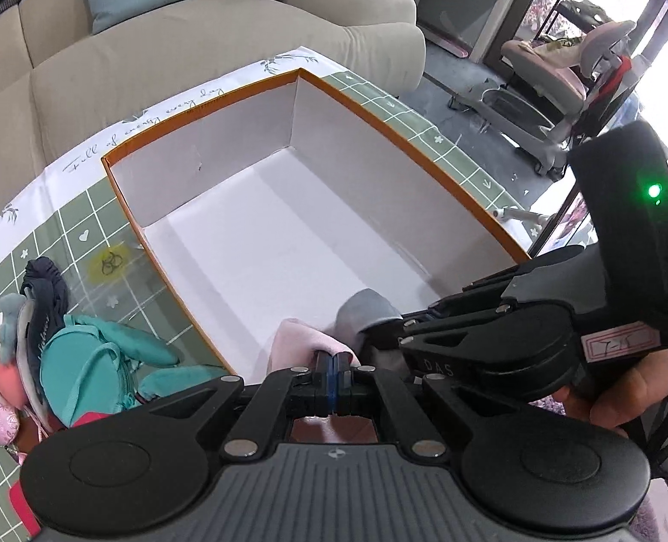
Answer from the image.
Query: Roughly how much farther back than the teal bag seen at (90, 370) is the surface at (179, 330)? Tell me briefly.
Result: Around 6.1 cm deeper.
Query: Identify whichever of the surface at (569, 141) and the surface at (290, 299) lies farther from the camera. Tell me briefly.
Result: Probably the surface at (569, 141).
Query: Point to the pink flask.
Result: No pink flask in view, so I can't say.
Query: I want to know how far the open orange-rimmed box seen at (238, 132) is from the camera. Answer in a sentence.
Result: The open orange-rimmed box seen at (238, 132) sits about 29.2 cm away.
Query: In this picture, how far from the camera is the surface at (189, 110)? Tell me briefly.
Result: 22.7 cm.
